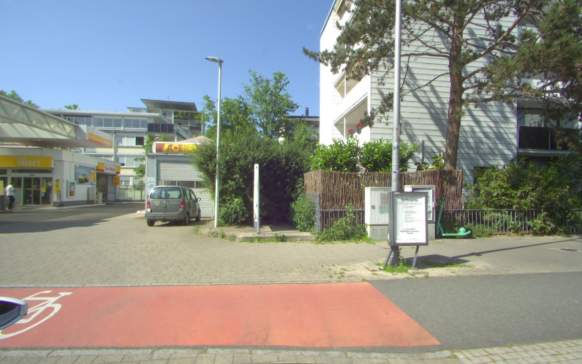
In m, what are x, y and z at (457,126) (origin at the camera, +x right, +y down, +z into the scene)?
(6.69, -2.38, 11.97)

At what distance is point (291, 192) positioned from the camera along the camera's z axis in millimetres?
10500

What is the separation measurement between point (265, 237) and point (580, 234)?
9.92 m

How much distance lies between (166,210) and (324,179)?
7.19m

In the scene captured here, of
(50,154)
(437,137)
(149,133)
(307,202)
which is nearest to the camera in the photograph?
(307,202)

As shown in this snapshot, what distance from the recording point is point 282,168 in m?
10.5

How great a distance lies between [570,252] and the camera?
692 cm

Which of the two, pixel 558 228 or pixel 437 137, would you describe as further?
pixel 437 137

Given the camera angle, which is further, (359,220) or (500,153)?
(500,153)

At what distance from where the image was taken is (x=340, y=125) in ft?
70.8

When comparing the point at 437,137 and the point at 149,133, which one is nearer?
the point at 437,137

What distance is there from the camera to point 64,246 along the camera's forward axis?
22.8 feet

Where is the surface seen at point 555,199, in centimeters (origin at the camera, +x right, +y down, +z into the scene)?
(797, 33, 899)

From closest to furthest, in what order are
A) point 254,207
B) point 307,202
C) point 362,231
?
point 362,231 < point 307,202 < point 254,207

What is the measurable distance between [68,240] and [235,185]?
4743mm

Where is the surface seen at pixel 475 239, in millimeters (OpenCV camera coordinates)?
(5263, 1416, 8523)

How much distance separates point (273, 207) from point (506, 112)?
13538 millimetres

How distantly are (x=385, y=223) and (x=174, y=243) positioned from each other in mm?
5504

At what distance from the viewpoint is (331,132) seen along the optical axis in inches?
862

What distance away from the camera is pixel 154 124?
4114 cm

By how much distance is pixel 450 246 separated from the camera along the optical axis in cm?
735

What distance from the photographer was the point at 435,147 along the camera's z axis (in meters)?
14.9

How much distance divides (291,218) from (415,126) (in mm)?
8654
